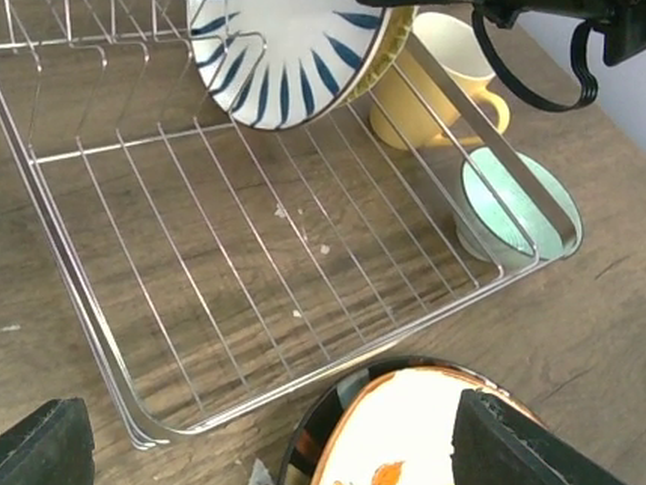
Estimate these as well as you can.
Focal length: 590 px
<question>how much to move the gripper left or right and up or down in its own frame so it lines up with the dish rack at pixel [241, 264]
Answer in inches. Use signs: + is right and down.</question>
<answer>-0.8, +5.3</answer>
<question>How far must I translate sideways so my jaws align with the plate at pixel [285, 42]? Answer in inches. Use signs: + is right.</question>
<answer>+0.4</answer>
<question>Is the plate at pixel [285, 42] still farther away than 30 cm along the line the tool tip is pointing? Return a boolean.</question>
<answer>true</answer>
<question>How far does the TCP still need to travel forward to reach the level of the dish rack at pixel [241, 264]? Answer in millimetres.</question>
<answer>293</answer>
